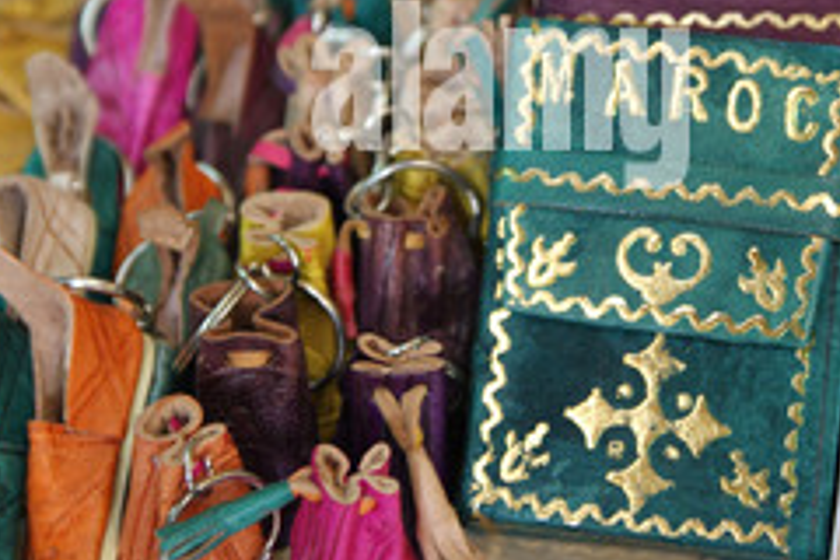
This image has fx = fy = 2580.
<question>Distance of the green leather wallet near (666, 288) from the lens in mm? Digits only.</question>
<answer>506</answer>
